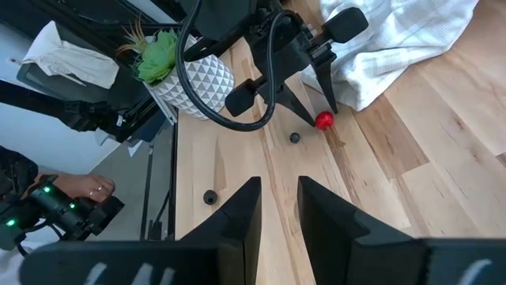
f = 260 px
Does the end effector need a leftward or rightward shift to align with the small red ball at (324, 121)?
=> Right.
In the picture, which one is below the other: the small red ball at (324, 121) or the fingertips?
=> The fingertips.
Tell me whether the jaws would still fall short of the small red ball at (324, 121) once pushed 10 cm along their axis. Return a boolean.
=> True
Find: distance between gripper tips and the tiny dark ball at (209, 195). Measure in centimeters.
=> 33.7 cm.
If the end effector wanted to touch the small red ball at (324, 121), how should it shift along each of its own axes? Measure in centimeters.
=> Right: 7.7 cm / down: 3.8 cm / forward: 23.6 cm.
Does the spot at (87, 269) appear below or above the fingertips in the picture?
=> Below.
